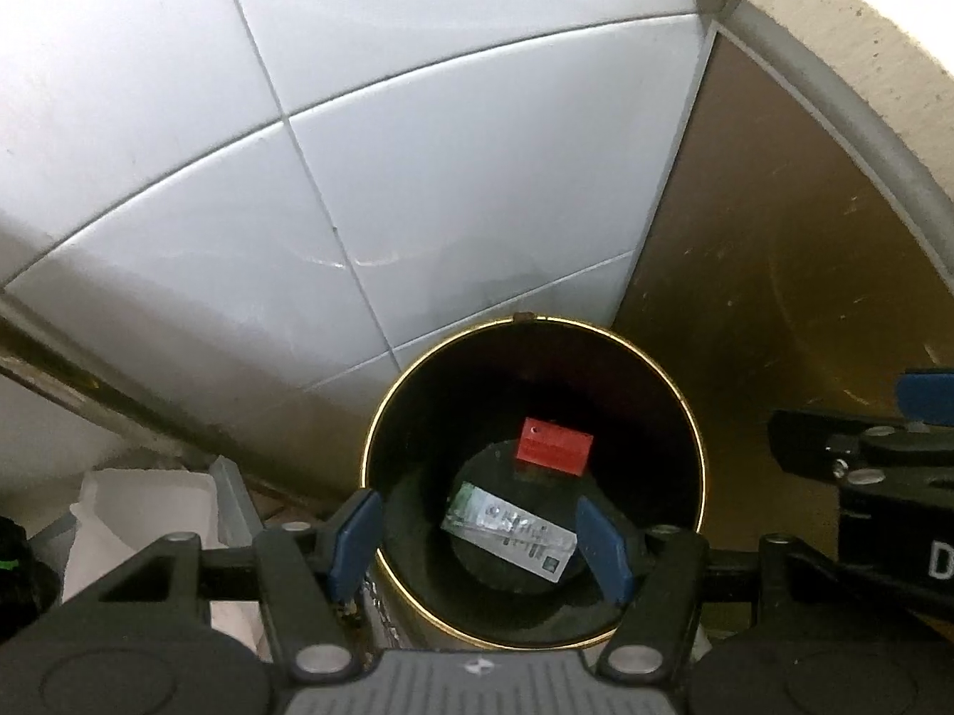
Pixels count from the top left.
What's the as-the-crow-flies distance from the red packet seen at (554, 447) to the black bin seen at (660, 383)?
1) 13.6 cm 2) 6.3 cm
1
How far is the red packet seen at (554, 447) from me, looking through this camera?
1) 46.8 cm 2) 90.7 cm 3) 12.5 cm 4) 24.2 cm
1
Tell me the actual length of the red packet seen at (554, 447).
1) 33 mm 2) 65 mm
2
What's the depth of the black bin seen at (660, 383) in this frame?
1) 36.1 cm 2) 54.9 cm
1
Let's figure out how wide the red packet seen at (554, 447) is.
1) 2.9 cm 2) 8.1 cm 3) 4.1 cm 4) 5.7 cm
3
